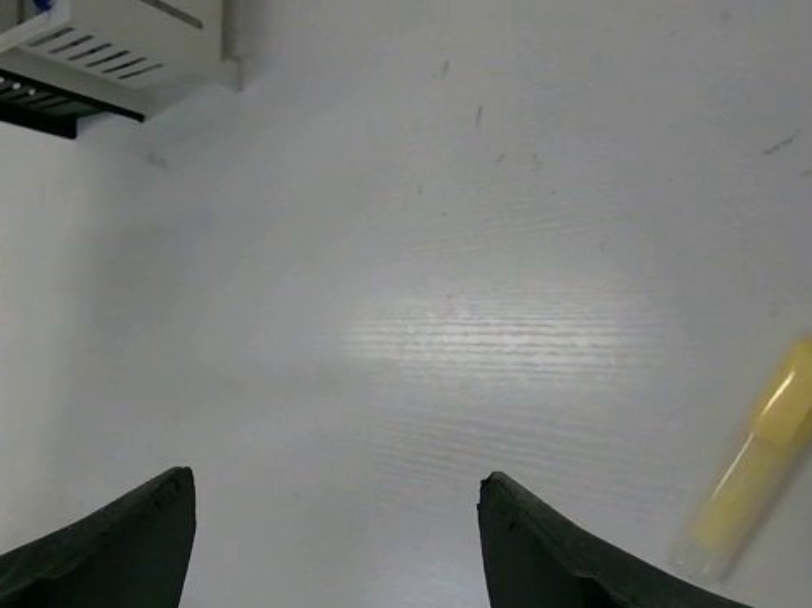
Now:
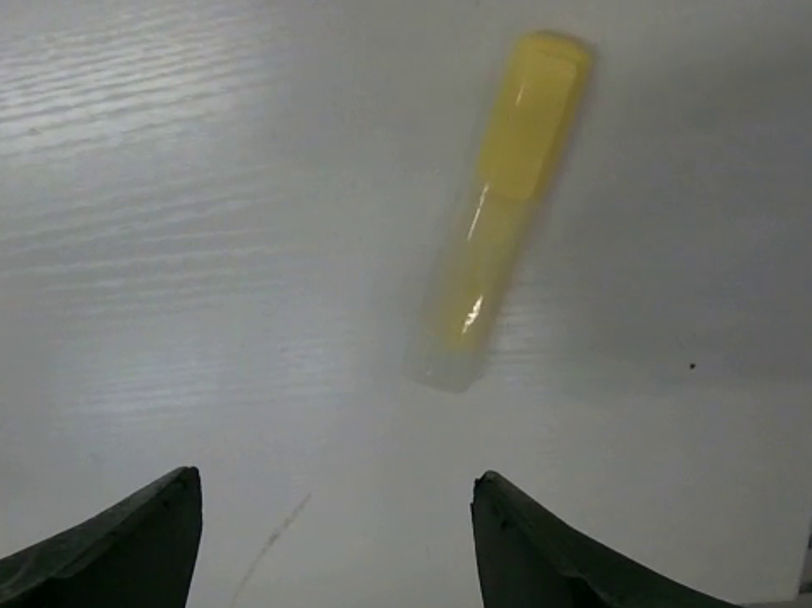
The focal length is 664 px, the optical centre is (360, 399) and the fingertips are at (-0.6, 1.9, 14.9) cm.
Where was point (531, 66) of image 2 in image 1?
[800, 358]
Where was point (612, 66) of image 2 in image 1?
out of view
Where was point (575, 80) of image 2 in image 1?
out of view
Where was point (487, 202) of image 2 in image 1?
[752, 444]
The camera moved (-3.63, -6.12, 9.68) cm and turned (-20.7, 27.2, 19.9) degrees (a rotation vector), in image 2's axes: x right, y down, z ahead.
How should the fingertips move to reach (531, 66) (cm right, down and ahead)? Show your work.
In image 1: (800, 358)
Lens distortion: small
With the camera's turn undone = (800, 358) rotated by (20.7, -27.2, -19.9) degrees = (385, 37)
Disparity in x = 385 - 531 = -146 px
Pixels from centre = 385 - 360 = 25 px
Depth = (focal length × move right - pixels from centre × move ahead) / disparity = (664 × (-3.63) - 25 × 9.68) / (-146) = (-2410.32 - 242) / (-146) = -2652.32 / (-146) = 18.2 cm
Right of the camera = (x - centre x) × depth / focal length = (531 - 360) × 18.2 / 664 = 4.7 cm
Down from the camera = (y - centre y) × depth / focal length = (66 - 399) × 18.2 / 664 = -9.1 cm
Offset = (right, down, depth) - fingertips = (4.7, -9.1, 18.2) - (-0.6, 1.9, 14.9) = (5.3, -11.0, 3.3) cm
If I closed now, would that point be between the fingertips? no
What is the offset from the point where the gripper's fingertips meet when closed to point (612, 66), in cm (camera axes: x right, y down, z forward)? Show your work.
In image 1: out of view, so can't triangulate
Estimated depth ≈ 19.7 cm
Right of the camera ≈ 7.6 cm
Down from the camera ≈ -10.0 cm
Offset = (right, down, depth) - fingertips = (7.6, -10.0, 19.7) - (-0.6, 1.9, 14.9) = (8.2, -11.9, 4.8) cm
If I closed now, would that point be between the fingertips? no
